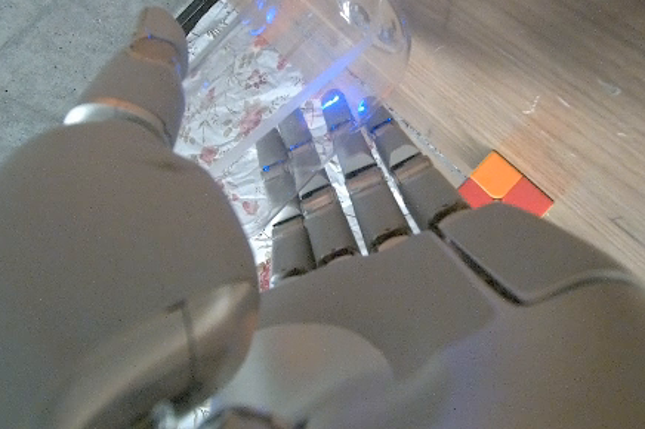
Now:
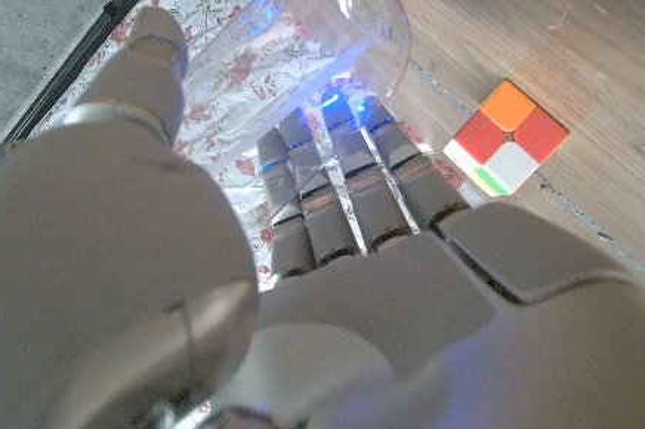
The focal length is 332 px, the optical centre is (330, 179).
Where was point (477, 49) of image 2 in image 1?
[466, 123]
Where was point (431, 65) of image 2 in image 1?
[427, 132]
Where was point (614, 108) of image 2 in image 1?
[588, 184]
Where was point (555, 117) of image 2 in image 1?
[540, 187]
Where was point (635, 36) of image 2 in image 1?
[594, 126]
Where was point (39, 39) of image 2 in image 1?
[69, 88]
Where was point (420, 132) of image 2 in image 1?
hidden
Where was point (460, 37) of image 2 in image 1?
[452, 111]
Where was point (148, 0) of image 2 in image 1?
hidden
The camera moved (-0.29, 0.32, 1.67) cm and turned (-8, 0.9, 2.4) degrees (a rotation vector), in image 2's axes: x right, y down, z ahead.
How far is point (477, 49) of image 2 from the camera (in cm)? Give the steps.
Same point in image 1: (466, 123)
Lens distortion: small, but non-square pixels can throw off triangulation
Estimated depth ~ 21.3 cm
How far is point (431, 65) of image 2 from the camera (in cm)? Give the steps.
Same point in image 1: (427, 132)
Lens distortion: small, but non-square pixels can throw off triangulation
Estimated depth ~ 29.0 cm
